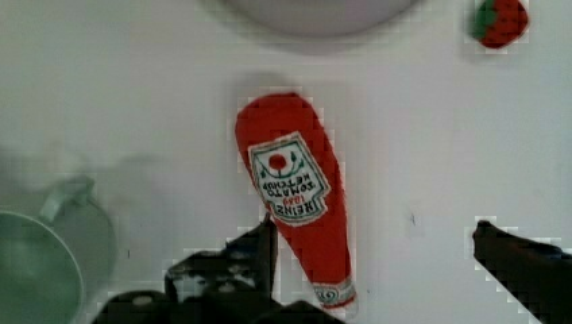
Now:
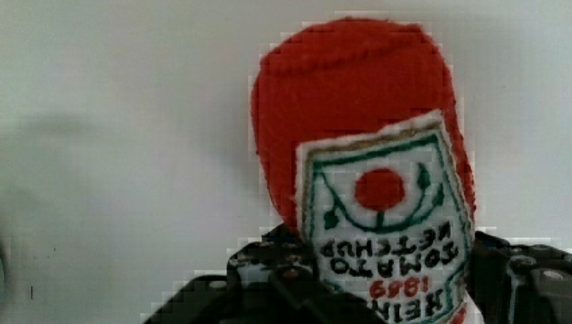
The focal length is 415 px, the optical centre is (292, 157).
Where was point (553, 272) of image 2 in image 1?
on the gripper
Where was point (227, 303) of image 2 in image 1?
on the gripper
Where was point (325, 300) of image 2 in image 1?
on the gripper
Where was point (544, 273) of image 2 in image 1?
on the gripper
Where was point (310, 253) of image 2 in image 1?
on the gripper
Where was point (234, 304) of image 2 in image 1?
on the gripper
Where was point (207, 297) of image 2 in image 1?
on the gripper
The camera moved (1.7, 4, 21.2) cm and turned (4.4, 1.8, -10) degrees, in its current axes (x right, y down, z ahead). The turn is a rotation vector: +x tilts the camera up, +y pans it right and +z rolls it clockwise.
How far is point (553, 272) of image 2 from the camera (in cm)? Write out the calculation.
In image 1: it moves with the camera, so can't triangulate
Depth ≈ 11.2 cm
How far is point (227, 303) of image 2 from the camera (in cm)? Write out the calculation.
In image 1: it moves with the camera, so can't triangulate
Depth ≈ 9.7 cm
